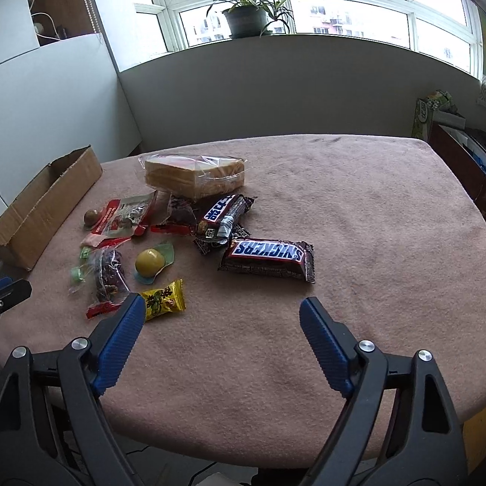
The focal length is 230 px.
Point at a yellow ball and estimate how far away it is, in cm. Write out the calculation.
Location: (148, 262)
Endpoints: (138, 273), (159, 252)
Span in pixels = √((159 - 138)² + (273 - 252)²) = 30 px
Actual span ≈ 2.8 cm
Depth = focal length · actual span / span in pixels = 230 · 2.8 / 30 = 21.5 cm
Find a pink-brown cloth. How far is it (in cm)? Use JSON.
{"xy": [223, 380], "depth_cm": 13.5}
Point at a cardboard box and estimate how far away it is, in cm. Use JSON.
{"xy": [45, 211], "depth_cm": 28.1}
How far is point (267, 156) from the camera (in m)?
0.318
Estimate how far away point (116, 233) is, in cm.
26.4
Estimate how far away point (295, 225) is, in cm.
22.1
